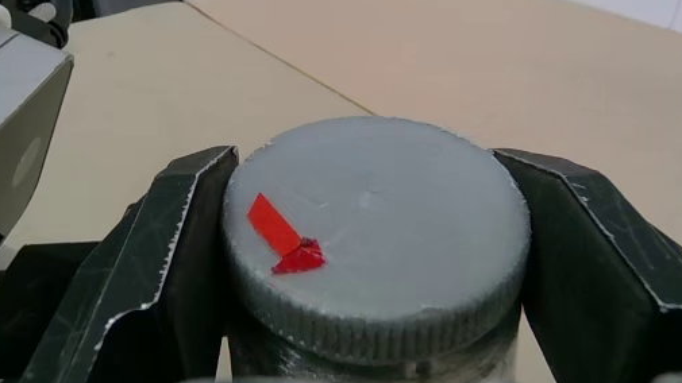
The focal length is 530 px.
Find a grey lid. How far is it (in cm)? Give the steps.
Location: (415, 216)
Edges: (226, 240), (528, 240)
Span in pixels = 528 - 226 = 302 px
Actual span ≈ 4.2 cm
Distance from the camera = focal length · actual span / span in pixels = 530 · 4.2 / 302 = 7.4 cm
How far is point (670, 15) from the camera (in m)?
0.56
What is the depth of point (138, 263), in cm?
6.2
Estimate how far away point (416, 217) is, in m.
0.08
